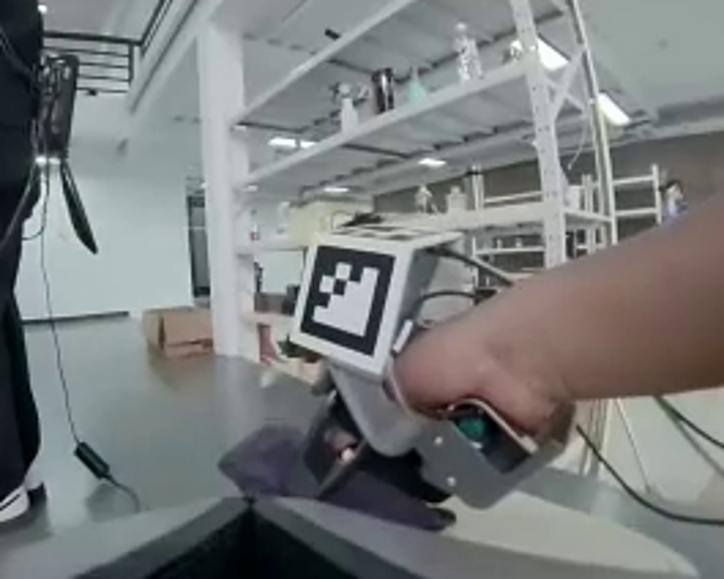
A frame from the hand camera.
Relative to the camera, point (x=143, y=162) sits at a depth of 200 in.
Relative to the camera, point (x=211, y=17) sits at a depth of 92 in.
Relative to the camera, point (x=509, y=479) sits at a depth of 7 in.
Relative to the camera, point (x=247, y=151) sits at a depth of 102 in.
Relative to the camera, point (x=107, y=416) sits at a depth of 57 in.
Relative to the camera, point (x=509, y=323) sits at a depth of 8 in.
